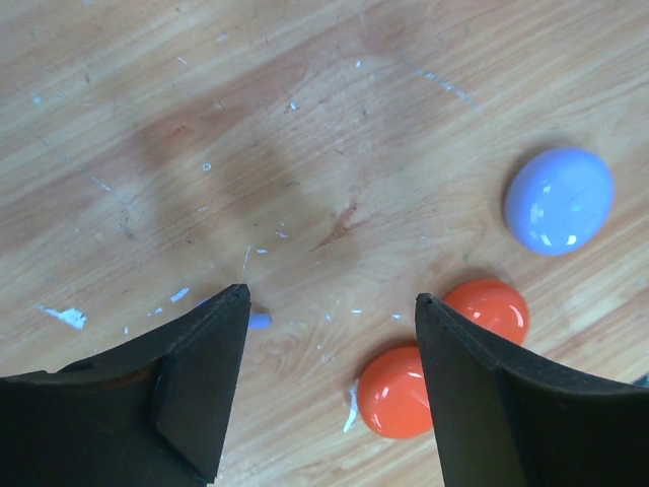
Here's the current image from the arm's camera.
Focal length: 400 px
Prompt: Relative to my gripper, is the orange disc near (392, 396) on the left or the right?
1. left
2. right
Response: 2

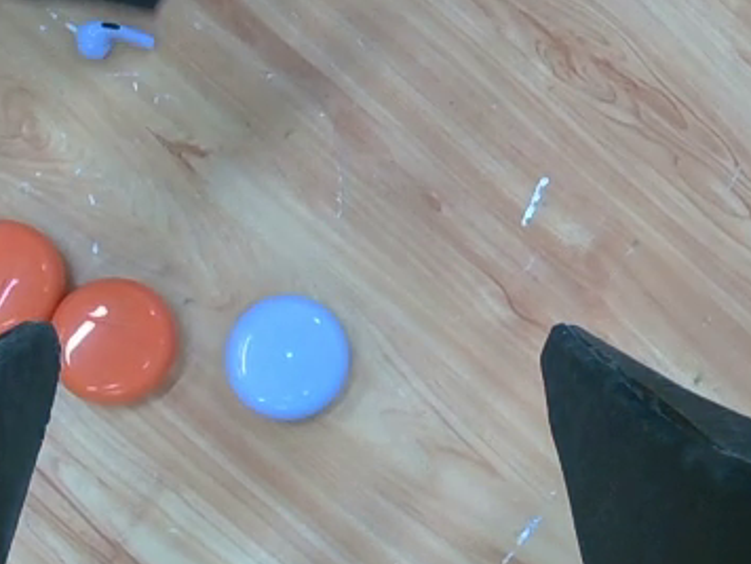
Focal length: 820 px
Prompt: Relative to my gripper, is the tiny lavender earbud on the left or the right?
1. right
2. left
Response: 2

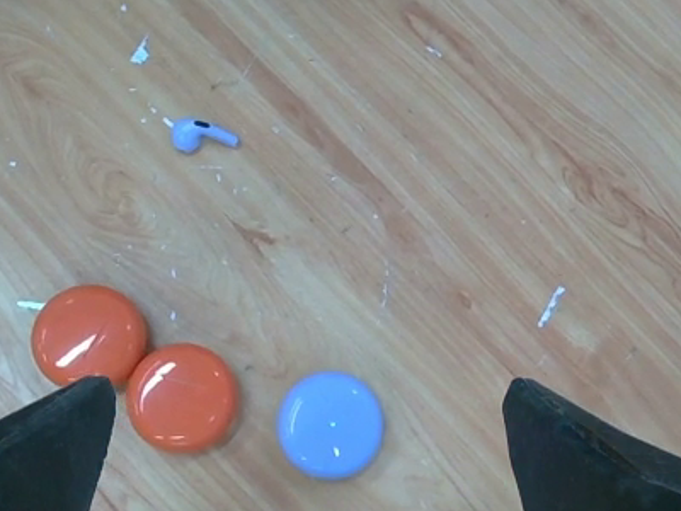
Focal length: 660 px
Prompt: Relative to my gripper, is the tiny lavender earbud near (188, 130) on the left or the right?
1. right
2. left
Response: 2

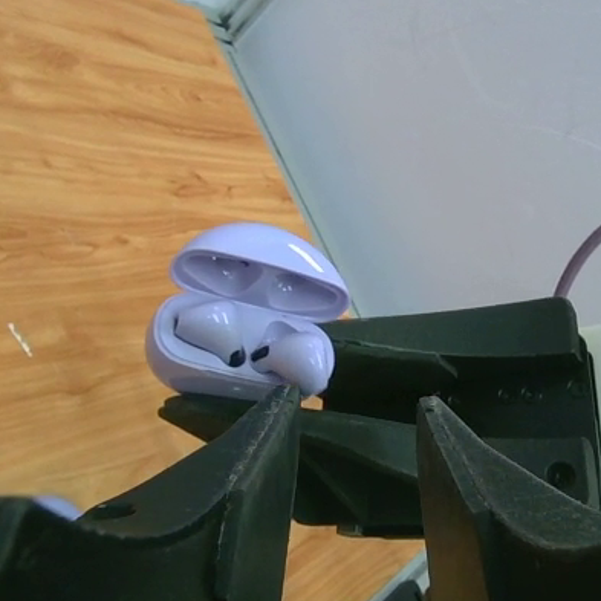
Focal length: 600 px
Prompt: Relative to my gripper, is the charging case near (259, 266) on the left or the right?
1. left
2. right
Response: 1

